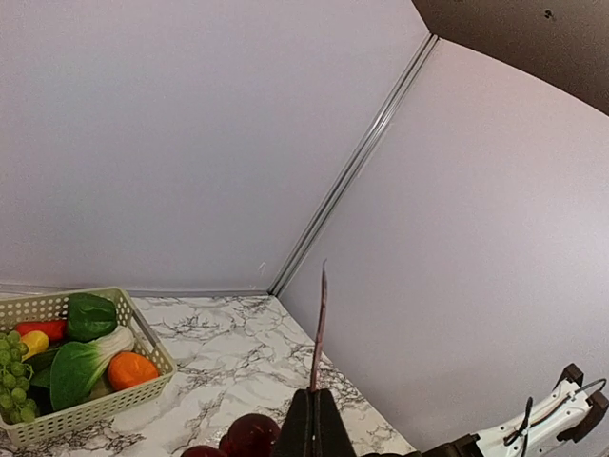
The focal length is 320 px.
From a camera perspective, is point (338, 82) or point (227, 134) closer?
point (227, 134)

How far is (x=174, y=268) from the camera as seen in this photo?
71.9 centimetres

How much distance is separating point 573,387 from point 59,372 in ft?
2.232

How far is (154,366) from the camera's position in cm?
46.6

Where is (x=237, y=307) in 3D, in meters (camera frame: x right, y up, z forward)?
(-0.195, -0.192, 0.831)

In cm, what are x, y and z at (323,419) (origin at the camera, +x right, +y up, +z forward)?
(0.3, -4.7, 7.2)

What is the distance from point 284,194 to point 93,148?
487mm

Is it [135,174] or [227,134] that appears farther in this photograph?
[227,134]

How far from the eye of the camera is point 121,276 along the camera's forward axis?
2.051 ft

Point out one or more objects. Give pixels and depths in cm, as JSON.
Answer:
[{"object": "green pepper", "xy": [91, 316], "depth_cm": 41.3}]

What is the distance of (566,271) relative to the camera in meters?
0.544

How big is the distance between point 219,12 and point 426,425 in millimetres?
1002

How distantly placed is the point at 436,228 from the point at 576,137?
0.428 meters

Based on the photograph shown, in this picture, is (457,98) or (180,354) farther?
(457,98)

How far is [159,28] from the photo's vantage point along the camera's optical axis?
0.406 meters

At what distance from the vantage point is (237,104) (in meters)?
0.589

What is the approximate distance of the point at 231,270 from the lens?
0.858m

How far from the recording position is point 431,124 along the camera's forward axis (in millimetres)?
792
